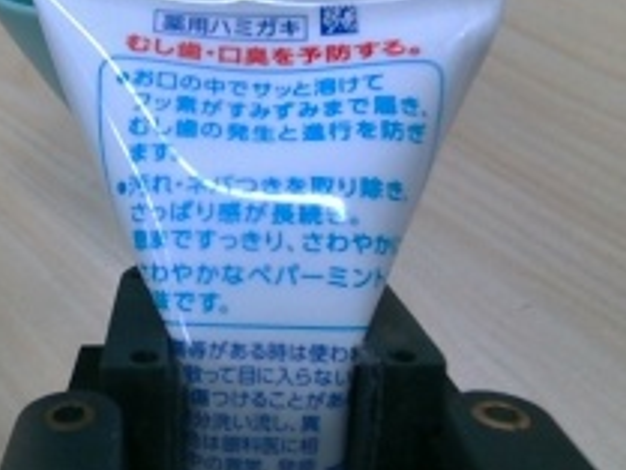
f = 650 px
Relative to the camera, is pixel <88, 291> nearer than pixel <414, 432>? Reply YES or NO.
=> NO
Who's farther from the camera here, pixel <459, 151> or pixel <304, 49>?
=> Pixel <459, 151>
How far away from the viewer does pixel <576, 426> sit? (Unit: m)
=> 0.193 m
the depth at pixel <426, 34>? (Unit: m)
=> 0.071 m
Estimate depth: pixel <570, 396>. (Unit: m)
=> 0.197 m
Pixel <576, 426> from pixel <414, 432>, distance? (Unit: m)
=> 0.135 m
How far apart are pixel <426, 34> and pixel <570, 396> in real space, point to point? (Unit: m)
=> 0.154 m
